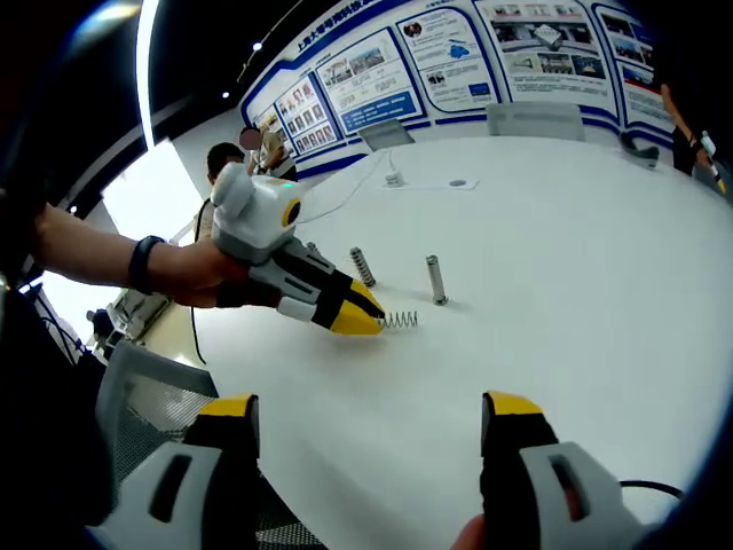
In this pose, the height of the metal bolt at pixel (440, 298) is 2.2 inches.
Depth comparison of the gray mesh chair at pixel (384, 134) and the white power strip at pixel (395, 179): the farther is the gray mesh chair.
